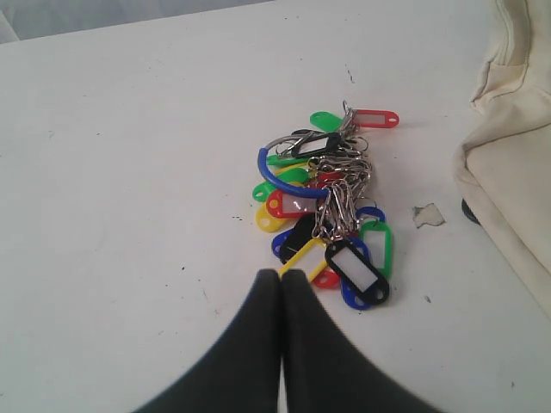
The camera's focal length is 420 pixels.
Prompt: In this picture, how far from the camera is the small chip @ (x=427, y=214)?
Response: 30.9 centimetres

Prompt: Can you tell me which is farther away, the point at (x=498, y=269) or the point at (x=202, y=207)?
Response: The point at (x=202, y=207)

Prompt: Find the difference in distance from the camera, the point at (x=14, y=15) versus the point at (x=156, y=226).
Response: 38.1 centimetres

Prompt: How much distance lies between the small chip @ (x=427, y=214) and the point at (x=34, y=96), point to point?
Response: 47.3 centimetres

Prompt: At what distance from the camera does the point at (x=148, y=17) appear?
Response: 71.3 centimetres

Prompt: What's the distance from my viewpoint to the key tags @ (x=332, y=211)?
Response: 30.0 centimetres

